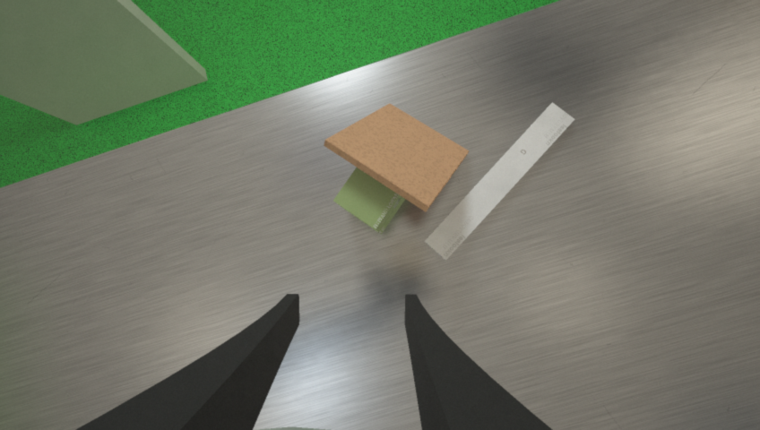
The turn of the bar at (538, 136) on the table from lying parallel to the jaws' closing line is 47 degrees.
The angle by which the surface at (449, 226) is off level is 0 degrees.
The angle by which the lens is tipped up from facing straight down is 9 degrees.
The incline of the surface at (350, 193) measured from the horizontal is 0 degrees.
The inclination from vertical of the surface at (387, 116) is 47 degrees.
